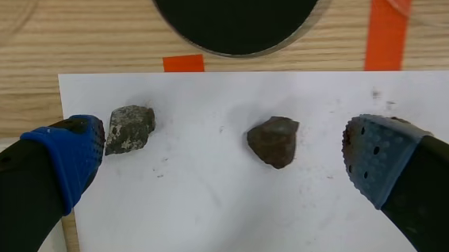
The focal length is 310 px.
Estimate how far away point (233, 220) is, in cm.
18.0
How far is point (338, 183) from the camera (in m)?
0.176
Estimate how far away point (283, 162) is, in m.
0.155
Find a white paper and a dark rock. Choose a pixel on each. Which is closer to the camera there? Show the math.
White paper: at (192, 227), depth ≈ 18.0 cm
Dark rock: at (271, 139), depth ≈ 14.9 cm
Compare the depths: 14.9 < 18.0
Closer: dark rock
